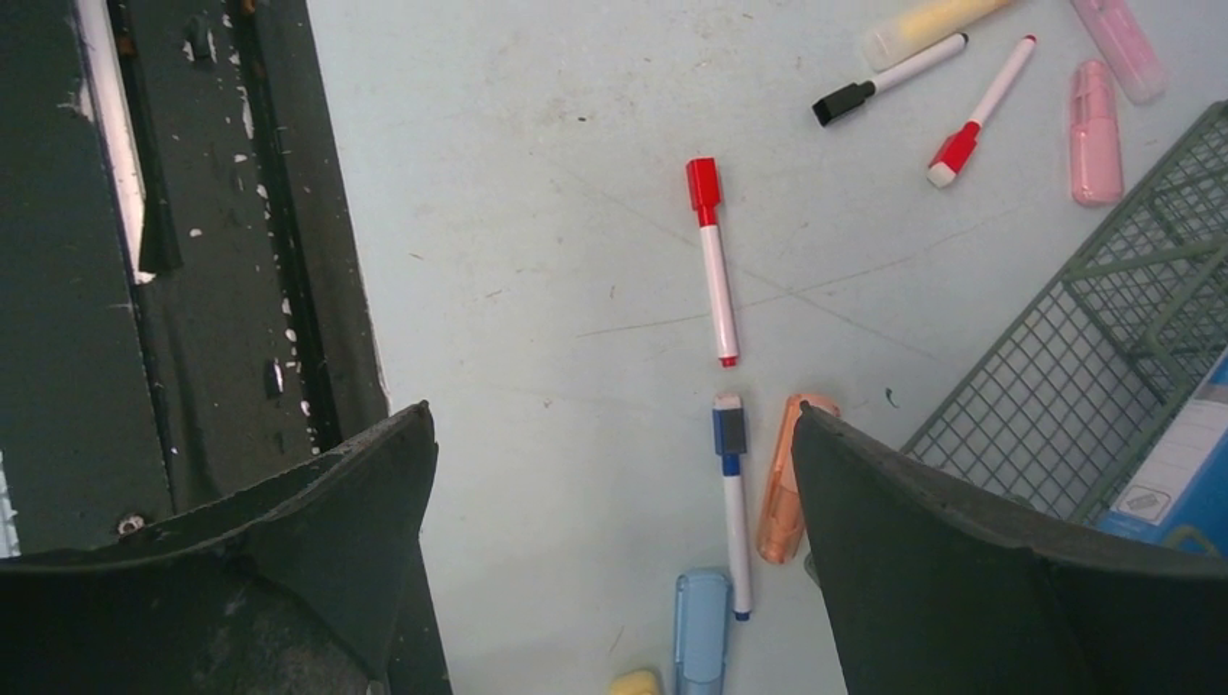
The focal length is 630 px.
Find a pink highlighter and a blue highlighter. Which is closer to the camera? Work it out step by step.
Pink highlighter: pixel (1098, 187), depth ≈ 35.5 cm
Blue highlighter: pixel (705, 592), depth ≈ 29.7 cm
Compare the depths: 29.7 < 35.5
Answer: blue highlighter
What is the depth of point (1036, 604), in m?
0.063
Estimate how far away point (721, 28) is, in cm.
33.1
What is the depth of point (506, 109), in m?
0.307
